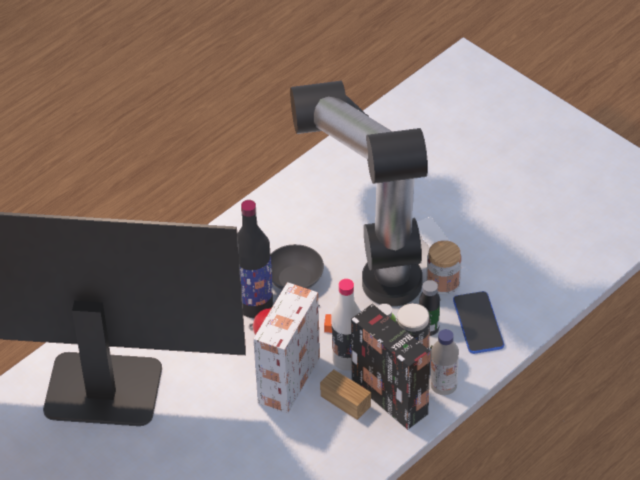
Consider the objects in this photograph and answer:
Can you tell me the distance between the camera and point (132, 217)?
5.259 m

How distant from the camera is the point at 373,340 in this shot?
3.932 meters

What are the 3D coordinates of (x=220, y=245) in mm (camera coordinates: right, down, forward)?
(-181, 10, 3738)

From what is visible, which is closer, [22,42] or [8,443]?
[8,443]

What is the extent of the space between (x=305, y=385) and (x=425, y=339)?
0.258 meters

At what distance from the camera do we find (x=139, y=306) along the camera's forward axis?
389.2 cm

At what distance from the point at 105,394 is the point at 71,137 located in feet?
5.006

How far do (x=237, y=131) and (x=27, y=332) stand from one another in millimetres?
1586

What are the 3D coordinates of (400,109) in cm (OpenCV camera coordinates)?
(18.1, -29.4, 462.4)

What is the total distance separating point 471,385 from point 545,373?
83.4 cm

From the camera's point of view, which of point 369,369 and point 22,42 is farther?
point 22,42

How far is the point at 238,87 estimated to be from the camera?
5573 mm

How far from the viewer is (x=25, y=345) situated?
4.983 metres

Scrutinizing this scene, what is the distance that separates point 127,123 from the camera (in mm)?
5488

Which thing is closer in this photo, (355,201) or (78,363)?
(78,363)

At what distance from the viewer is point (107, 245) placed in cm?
377.0

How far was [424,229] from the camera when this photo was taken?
431.2 centimetres
